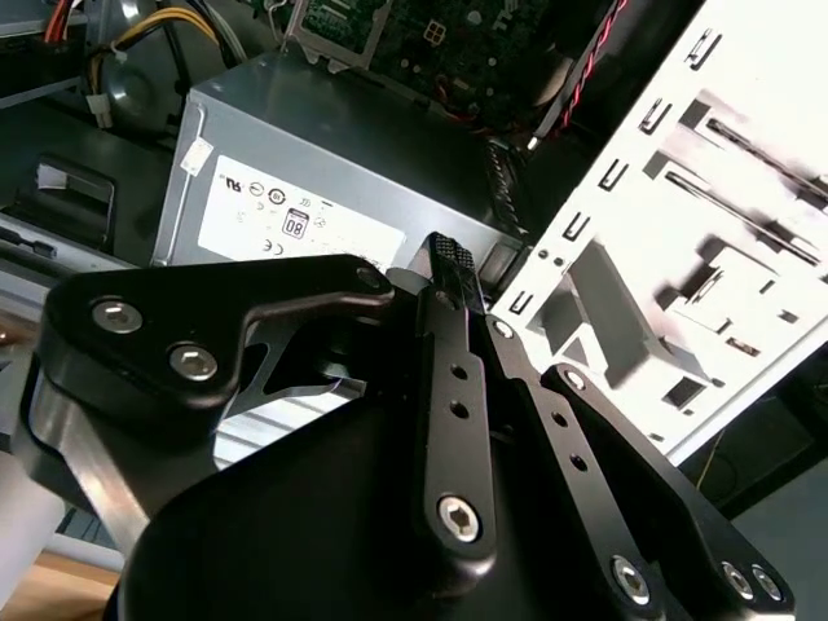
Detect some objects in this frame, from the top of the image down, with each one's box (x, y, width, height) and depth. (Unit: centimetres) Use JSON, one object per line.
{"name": "white metal panel", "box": [493, 0, 335, 463], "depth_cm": 31.3}
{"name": "green circuit board", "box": [301, 0, 251, 127], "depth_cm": 29.7}
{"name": "yellow black cable", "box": [88, 8, 132, 86], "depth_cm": 25.2}
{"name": "gray power supply", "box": [153, 50, 371, 235], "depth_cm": 19.3}

